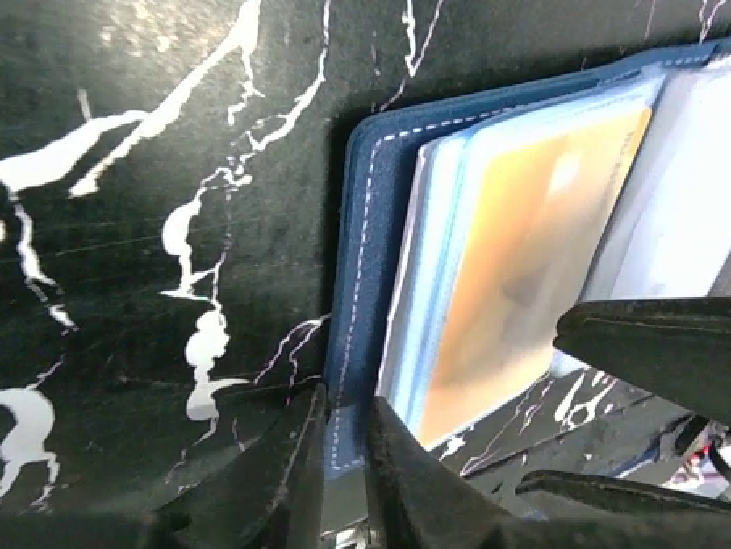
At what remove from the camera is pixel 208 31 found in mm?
86

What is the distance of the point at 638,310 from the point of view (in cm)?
14.5

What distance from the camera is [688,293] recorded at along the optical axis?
198 mm

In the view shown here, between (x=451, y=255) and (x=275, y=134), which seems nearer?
(x=275, y=134)

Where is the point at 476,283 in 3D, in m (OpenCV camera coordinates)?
(0.023, 0.002, 0.134)

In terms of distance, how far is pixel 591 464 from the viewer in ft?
1.08

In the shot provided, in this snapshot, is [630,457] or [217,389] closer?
[217,389]

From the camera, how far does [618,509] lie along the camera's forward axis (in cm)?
12.3

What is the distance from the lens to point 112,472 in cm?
12.2

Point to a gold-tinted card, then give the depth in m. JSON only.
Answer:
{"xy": [531, 238], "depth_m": 0.137}

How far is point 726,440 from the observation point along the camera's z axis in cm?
45.8

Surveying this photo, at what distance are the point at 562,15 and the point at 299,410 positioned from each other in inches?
3.61

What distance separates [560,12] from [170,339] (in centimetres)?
9.5

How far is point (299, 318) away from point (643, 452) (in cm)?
32.8

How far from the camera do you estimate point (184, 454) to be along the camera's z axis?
0.434 ft

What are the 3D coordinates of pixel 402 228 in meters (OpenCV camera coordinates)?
(0.007, -0.008, 0.119)

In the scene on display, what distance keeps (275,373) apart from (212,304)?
0.03 metres

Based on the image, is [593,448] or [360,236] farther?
[593,448]
